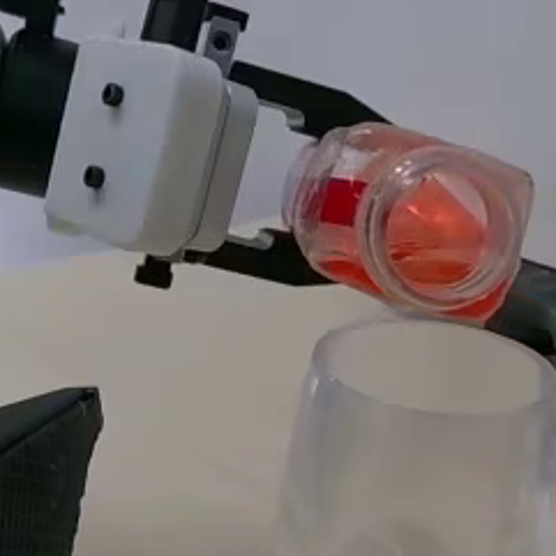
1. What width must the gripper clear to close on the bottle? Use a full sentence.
The estimated width of the bottle is 4.5 centimetres.
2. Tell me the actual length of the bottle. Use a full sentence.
Physically, the bottle is about 6.9 centimetres in length.
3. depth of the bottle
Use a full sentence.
The bottle lies at roughly 23.8 centimetres from the camera.
